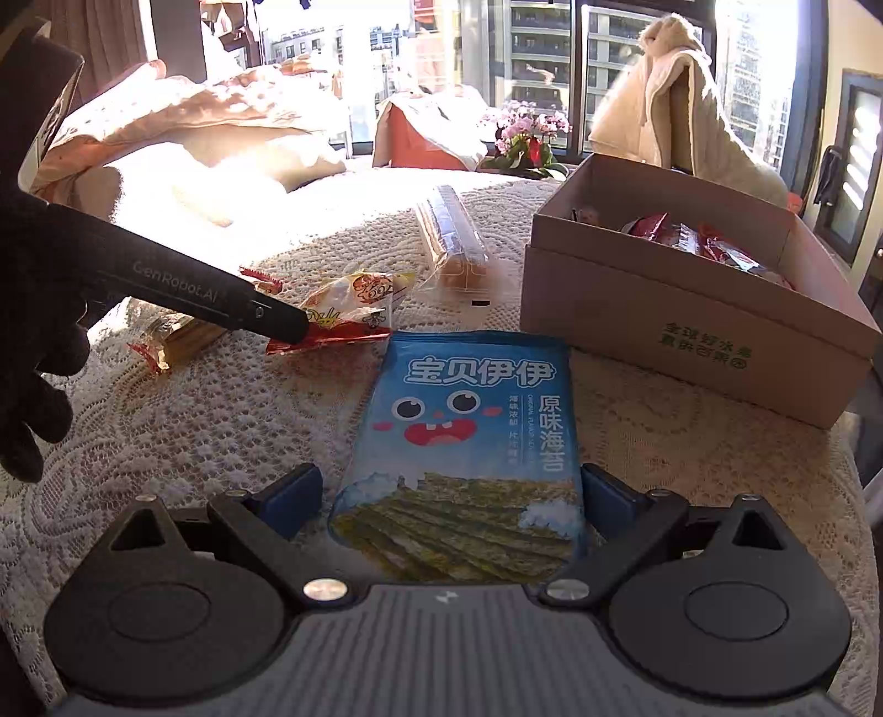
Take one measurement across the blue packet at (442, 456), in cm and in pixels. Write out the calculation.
True span: about 7.4 cm
Edge pixels: (353, 456), (578, 456)
Apparent span = 578 - 353 = 225 px
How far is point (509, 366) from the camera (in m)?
0.18
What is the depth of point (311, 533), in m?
0.12
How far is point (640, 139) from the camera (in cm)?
139.0
